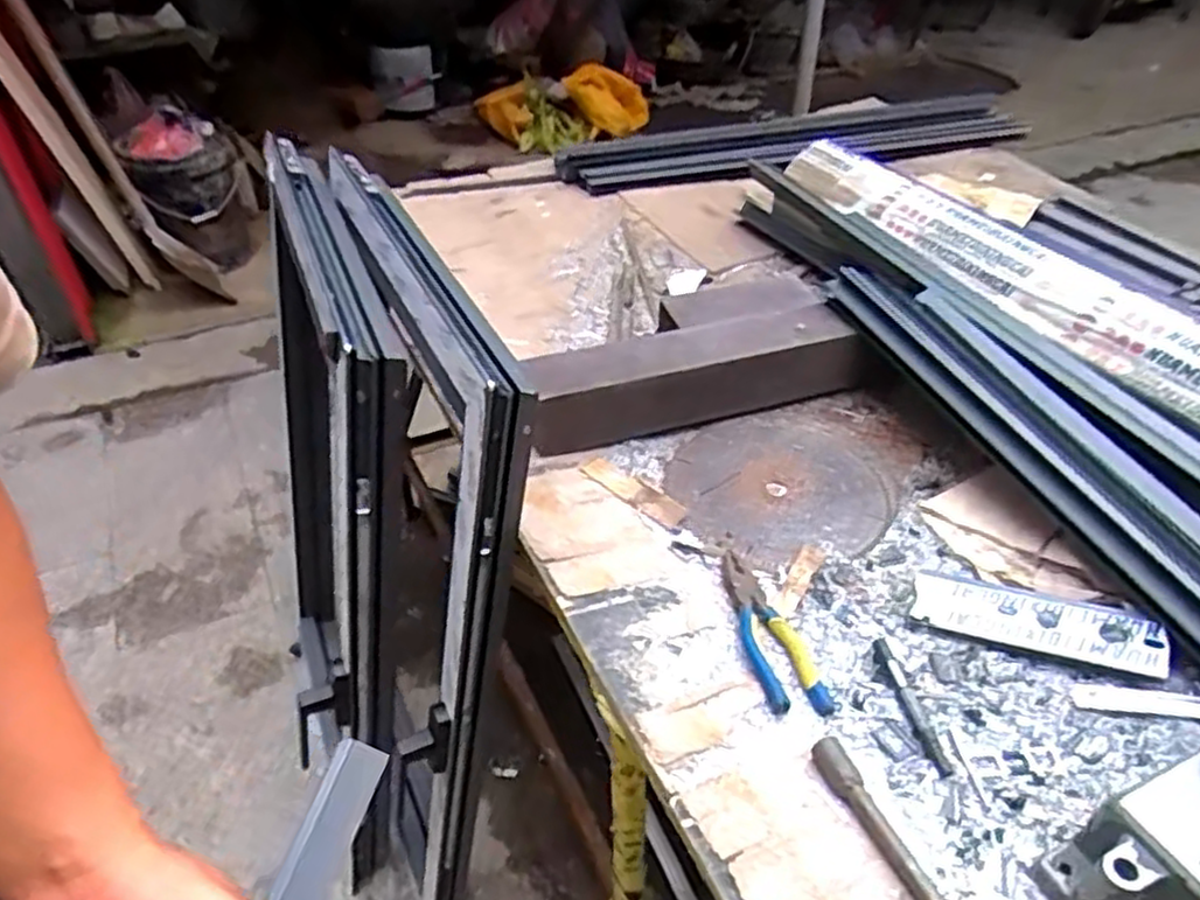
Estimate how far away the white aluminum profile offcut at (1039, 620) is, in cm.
76.0
